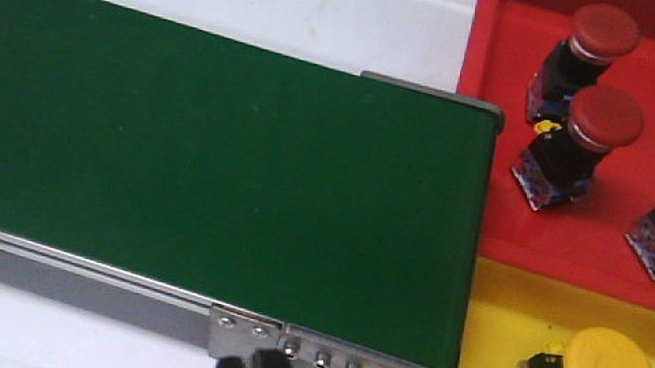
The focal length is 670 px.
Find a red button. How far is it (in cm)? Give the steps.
Position in the image: (606, 29)
Opposite edges: (573, 31), (639, 31)
Size in pixels = 639 - 573 = 66 px
Real size ≈ 3.5 cm
Depth = focal length × real size / size in pixels = 670 × 3.5 / 66 = 35.5 cm
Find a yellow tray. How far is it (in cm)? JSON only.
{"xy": [524, 314], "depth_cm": 37.4}
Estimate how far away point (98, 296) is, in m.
0.369
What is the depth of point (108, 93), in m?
0.347
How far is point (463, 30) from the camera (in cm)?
47.9
